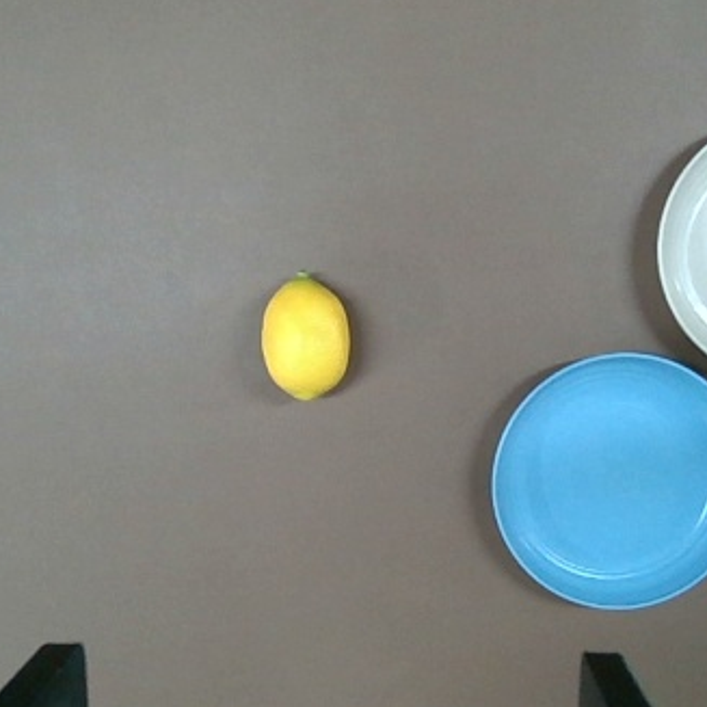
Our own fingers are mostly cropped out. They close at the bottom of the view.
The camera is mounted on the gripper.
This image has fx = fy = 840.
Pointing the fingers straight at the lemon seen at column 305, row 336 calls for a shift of 47 millimetres to the left and 53 millimetres up.
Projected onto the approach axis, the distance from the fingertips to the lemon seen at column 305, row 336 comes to 426 millimetres.
